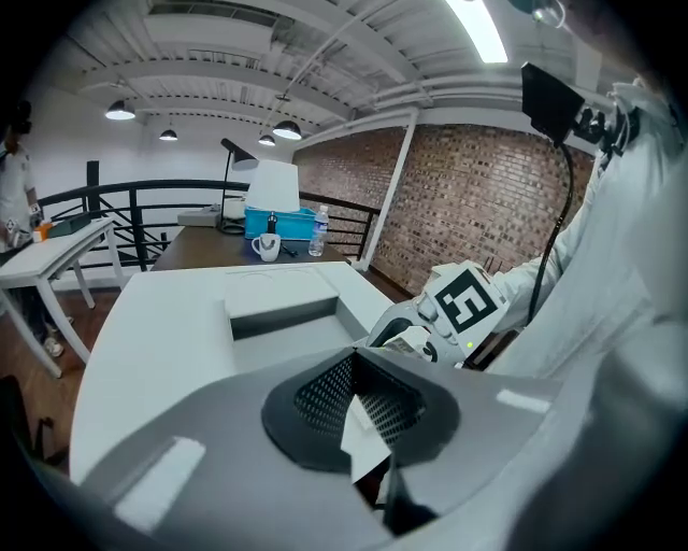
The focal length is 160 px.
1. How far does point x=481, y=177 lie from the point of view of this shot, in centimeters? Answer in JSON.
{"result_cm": 143.8}
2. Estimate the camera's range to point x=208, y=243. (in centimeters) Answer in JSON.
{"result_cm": 57.5}
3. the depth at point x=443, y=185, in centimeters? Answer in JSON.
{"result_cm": 182.0}
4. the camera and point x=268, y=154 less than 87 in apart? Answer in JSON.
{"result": false}
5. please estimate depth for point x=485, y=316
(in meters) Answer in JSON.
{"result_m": 0.128}
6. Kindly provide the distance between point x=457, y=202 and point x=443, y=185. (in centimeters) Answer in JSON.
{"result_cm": 31.1}
